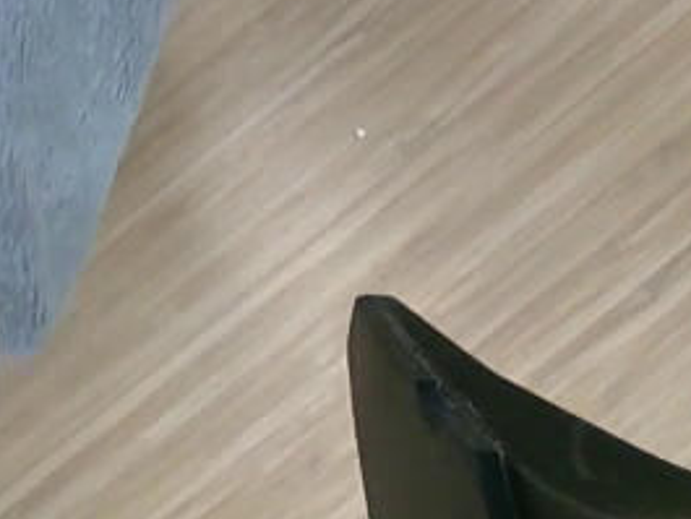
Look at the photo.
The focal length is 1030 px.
[request] Seen from the camera, which is farther off, the spot at pixel (337, 301) or the spot at pixel (79, 259)?
[reply] The spot at pixel (337, 301).
[request] Find the depth of the spot at pixel (45, 149). In millimetres, please.
[reply] About 187 mm.
[request] Looking at this photo, what's the depth of the spot at pixel (196, 515), in millimetres?
[reply] About 260 mm.
[request] Camera-to-spot at pixel (249, 246) range, in millimetres?
[reply] About 249 mm.
[request] Judging from the image, how far is the spot at pixel (629, 475) from the spot at pixel (337, 301), in millimetres?
[reply] About 174 mm.
